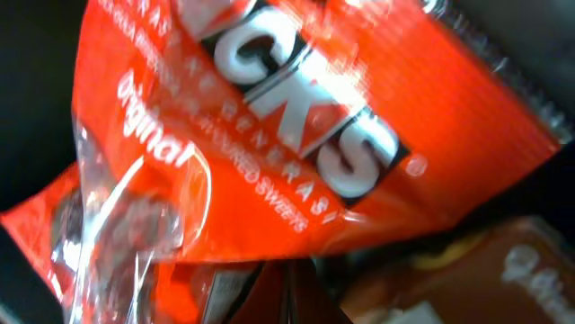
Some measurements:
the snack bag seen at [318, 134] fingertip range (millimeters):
52
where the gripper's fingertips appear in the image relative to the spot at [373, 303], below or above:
above
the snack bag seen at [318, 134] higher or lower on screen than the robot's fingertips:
higher
